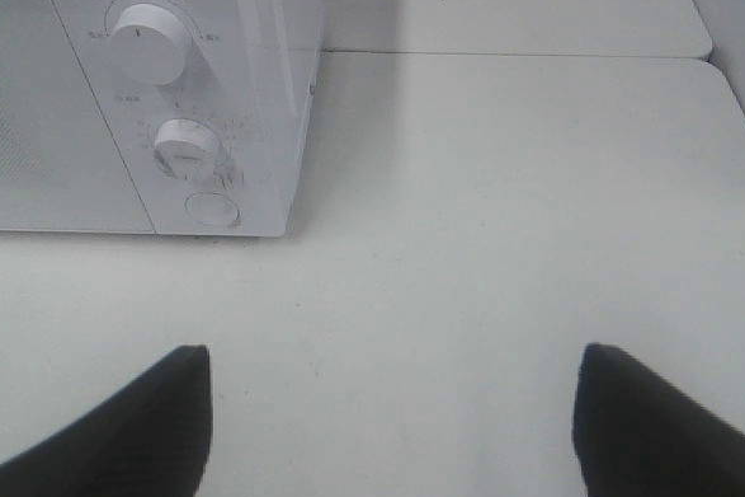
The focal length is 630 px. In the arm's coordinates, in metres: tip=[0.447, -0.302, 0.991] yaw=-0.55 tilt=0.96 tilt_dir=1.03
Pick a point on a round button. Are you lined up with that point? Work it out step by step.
Round button: at (149, 41)
Spot straight below the gripper: below the picture
Offset right in the picture ≈ -0.118 m
Offset up in the picture ≈ 0.208 m
Picture right, in the arm's axes = (cos(yaw), sin(yaw)) = (cos(-0.55), sin(-0.55)) = (0.853, -0.523)
Picture up, in the arm's axes = (-sin(yaw), cos(yaw)) = (0.523, 0.853)
Move = offset right · picture right + offset up · picture up = -0.118 · (0.853, -0.523) + 0.208 · (0.523, 0.853) = (0.008, 0.239) m
Goal = tip + move = (0.447, -0.302) + (0.008, 0.239) = (0.455, -0.063) m
Length of the move = √(0.008² + 0.239²) = 0.239 m
Lined up (within 0.02 m)? 0.239 ≥ 0.02, so no
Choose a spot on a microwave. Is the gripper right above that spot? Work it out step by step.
Microwave: at (155, 66)
Spot straight below the gripper: below the picture
Offset right in the picture ≈ -0.119 m
Offset up in the picture ≈ 0.206 m
Picture right, in the arm's axes = (cos(yaw), sin(yaw)) = (cos(-0.55), sin(-0.55)) = (0.853, -0.523)
Picture up, in the arm's axes = (-sin(yaw), cos(yaw)) = (0.523, 0.853)
Move = offset right · picture right + offset up · picture up = -0.119 · (0.853, -0.523) + 0.206 · (0.523, 0.853) = (0.006, 0.238) m
Goal = tip + move = (0.447, -0.302) + (0.006, 0.238) = (0.453, -0.064) m
Length of the move = √(0.006² + 0.238²) = 0.238 m
Lined up (within 0.02 m)? 0.238 ≥ 0.02, so no
